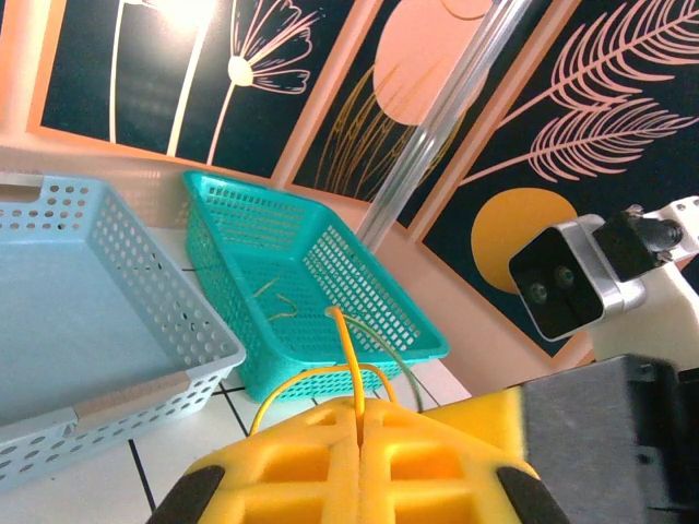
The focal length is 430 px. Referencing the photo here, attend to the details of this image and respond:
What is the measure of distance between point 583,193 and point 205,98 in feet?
1.82

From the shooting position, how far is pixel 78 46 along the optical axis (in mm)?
437

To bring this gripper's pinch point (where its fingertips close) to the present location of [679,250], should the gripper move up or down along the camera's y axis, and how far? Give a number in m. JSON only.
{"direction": "up", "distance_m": 0.039}

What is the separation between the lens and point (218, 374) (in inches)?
14.60

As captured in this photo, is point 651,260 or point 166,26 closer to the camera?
point 651,260

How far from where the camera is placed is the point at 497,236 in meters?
0.74

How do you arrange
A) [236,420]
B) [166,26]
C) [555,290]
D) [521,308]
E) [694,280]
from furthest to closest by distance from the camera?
1. [521,308]
2. [694,280]
3. [166,26]
4. [236,420]
5. [555,290]

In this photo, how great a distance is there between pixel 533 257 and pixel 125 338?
0.39 meters

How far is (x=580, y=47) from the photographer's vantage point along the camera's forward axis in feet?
2.15

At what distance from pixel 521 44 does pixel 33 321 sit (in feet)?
2.57

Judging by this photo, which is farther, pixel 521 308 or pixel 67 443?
pixel 521 308

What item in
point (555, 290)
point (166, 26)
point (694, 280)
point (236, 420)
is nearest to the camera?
point (555, 290)

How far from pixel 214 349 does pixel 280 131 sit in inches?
14.56

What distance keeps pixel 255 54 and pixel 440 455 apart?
0.58 m

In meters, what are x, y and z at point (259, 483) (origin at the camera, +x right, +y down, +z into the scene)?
(-0.013, 0.031, 0.062)

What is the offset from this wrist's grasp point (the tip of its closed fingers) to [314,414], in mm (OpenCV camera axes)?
(-8, -6, -11)

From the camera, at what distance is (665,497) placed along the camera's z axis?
117 mm

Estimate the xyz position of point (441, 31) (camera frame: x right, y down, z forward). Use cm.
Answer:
(15.3, -37.8, 69.4)

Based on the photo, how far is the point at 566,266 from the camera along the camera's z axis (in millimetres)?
171

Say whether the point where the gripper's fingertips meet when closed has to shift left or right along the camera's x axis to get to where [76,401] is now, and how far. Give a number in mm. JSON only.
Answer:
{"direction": "left", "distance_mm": 222}

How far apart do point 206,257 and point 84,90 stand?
0.726 ft

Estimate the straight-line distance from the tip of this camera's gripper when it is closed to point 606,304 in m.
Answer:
0.12

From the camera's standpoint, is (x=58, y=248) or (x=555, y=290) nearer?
(x=555, y=290)

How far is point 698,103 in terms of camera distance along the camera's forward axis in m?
0.56

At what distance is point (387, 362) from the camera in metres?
0.44

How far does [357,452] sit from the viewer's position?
6.9 centimetres

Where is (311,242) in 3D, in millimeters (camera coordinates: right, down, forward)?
(-60, -36, 726)
